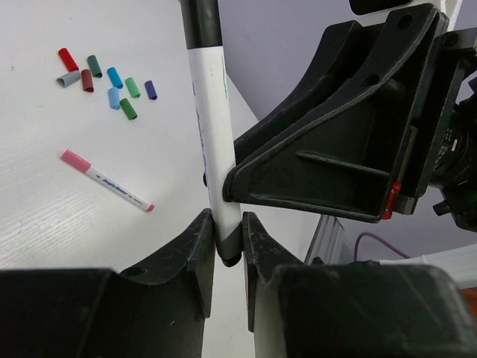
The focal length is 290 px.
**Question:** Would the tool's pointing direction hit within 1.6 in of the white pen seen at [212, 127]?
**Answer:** no

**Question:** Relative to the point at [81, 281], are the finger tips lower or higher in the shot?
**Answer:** higher

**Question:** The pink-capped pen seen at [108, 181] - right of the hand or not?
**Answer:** no

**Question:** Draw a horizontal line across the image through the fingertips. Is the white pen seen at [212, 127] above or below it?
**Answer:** above

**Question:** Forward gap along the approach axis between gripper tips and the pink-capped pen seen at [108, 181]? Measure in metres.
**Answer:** 0.143 m

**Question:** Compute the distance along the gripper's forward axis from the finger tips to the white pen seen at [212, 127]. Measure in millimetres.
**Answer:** 6 mm

